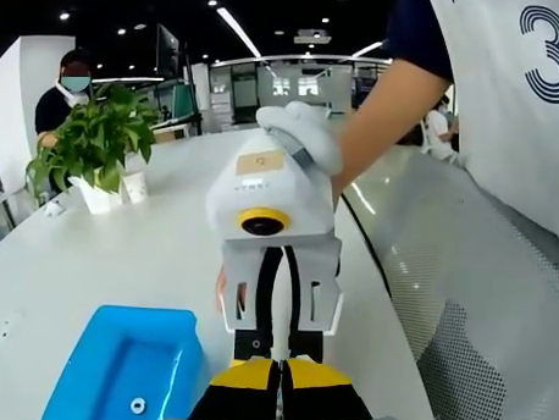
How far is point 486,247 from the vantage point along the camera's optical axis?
0.206 m

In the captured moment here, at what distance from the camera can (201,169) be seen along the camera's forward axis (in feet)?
2.801

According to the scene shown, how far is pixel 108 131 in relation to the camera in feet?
1.572

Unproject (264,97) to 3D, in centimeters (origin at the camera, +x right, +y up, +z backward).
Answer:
(-34.7, 265.5, -562.9)

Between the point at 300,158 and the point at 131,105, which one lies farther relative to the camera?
the point at 131,105

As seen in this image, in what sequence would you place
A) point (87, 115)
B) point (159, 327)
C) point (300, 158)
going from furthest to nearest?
point (87, 115), point (159, 327), point (300, 158)

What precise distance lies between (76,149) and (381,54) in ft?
21.614

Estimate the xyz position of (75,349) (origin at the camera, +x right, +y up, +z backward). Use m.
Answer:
(-0.194, -0.123, -0.157)

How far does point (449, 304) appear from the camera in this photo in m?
0.221

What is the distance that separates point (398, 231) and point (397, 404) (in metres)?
0.242

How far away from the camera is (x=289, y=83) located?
5.490 m

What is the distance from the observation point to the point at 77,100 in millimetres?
1029

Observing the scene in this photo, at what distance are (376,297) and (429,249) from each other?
0.091 m

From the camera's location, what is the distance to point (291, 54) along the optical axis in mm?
5310

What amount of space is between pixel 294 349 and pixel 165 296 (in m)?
0.225

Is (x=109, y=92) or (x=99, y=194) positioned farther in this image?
(x=99, y=194)

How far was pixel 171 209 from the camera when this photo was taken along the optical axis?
558 millimetres

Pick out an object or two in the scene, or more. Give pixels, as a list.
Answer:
- potted plant [93, 145]
- white pillar [18, 109]
- grey mesh chair [493, 329]
